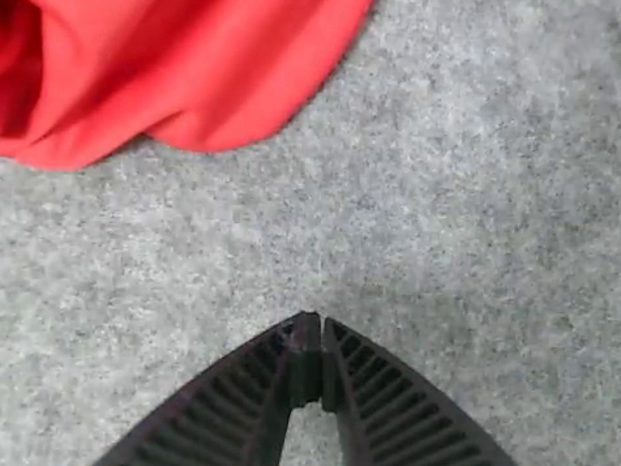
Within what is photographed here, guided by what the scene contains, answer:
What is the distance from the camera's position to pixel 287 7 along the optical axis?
0.416 ft

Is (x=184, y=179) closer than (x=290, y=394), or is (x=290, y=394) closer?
(x=290, y=394)

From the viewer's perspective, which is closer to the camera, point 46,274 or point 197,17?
point 197,17

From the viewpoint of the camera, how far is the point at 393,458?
88 mm

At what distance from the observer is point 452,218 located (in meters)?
0.140

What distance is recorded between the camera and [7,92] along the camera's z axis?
123mm

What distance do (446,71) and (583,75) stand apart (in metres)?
0.034

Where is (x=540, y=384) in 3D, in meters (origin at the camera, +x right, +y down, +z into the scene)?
(0.054, 0.035, 0.134)

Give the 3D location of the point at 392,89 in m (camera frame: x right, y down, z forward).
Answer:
(0.020, -0.035, 0.144)

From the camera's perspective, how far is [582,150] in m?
0.140

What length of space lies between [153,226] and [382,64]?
0.068 metres

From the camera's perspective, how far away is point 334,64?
0.141 metres

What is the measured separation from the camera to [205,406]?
0.326ft

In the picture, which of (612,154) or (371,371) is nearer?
(371,371)

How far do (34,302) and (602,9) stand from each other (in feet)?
0.509

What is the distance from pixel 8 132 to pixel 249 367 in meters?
0.073

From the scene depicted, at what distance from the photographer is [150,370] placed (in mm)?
141

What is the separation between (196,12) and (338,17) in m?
0.034

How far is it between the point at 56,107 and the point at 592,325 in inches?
5.03

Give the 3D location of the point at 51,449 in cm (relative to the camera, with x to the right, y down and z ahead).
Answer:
(-5.9, 5.0, 14.0)

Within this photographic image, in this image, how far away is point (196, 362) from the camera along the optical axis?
0.140 meters
